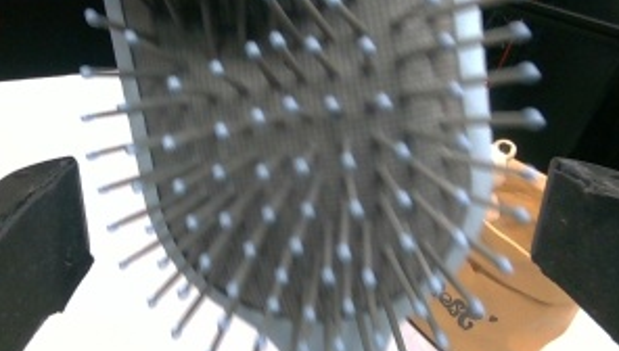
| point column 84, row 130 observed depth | 33.3 cm. |
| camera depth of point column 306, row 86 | 8.5 cm. |
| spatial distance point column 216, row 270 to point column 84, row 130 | 28.9 cm. |
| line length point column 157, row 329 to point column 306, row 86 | 16.7 cm. |
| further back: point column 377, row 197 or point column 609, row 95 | Point column 609, row 95. |
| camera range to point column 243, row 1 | 8.0 cm. |
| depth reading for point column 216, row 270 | 9.4 cm. |
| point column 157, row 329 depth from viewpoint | 20.8 cm. |
